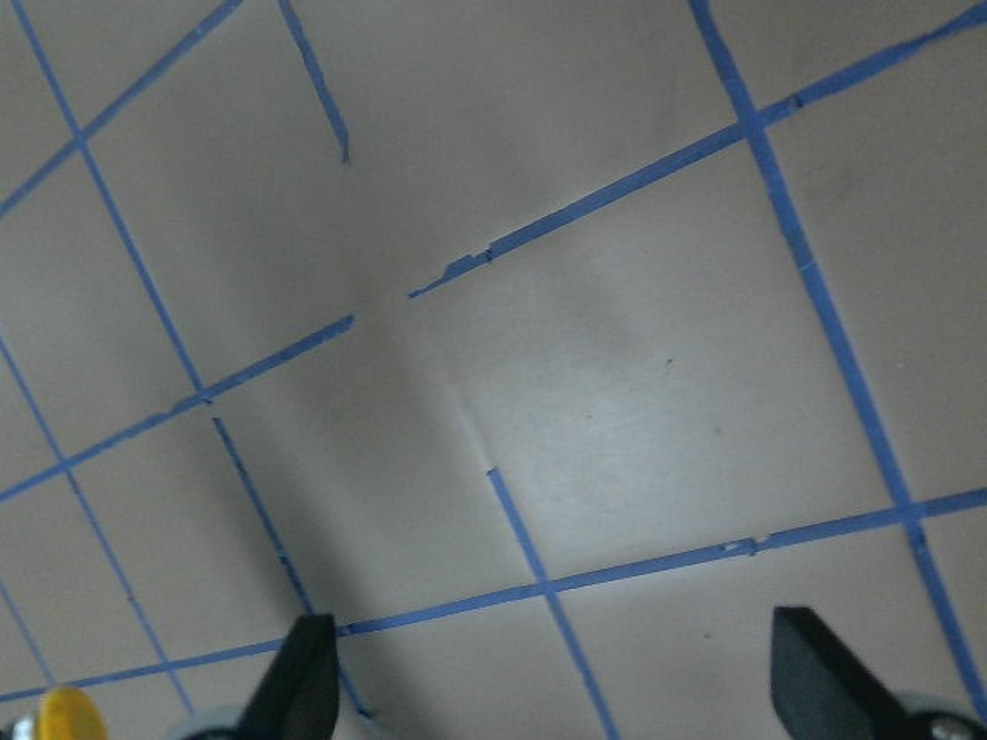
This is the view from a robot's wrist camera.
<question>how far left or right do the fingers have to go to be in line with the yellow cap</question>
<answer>Left 192 mm</answer>
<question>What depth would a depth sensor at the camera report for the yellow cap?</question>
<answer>About 300 mm</answer>
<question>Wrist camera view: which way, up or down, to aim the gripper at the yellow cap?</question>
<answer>Down</answer>
